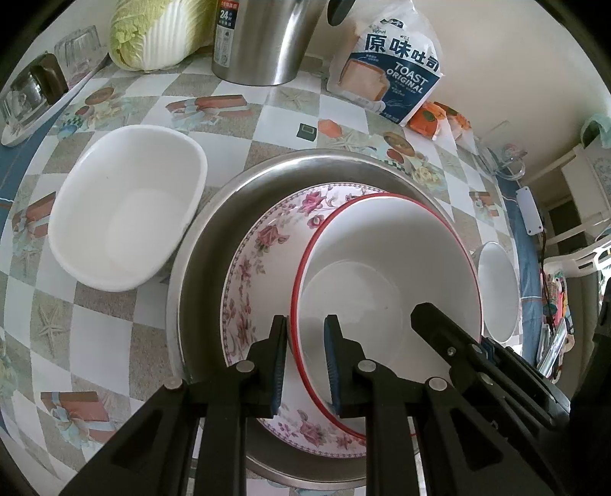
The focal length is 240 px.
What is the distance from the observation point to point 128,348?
0.130 meters

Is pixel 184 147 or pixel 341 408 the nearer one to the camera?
pixel 341 408

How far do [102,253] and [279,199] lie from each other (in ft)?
0.484

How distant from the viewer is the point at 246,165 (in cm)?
19.6

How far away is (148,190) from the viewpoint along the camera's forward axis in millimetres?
162

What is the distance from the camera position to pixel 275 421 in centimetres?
10.2

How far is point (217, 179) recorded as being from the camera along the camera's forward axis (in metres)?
0.185

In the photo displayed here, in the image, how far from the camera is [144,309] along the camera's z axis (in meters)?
0.143

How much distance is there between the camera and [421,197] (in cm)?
17.3

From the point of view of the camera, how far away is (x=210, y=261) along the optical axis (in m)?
0.115

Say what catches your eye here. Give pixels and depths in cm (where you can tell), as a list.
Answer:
- red-rimmed bowl (382, 260): 14.4 cm
- steel jug (264, 41)
- metal basin (199, 248): 11.2 cm
- floral plate (264, 244): 13.3 cm
- bread bag (389, 76): 21.0 cm

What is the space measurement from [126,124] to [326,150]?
0.224m

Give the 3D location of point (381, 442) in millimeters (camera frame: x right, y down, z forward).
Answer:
(20, 47, 45)

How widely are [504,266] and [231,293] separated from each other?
30.2 centimetres

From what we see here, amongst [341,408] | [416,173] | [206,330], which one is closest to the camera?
[341,408]

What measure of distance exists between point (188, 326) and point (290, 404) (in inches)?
2.88

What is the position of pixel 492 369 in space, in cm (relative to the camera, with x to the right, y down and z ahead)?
(8.1, 4.6, 6.9)

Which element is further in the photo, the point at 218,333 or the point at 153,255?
the point at 153,255
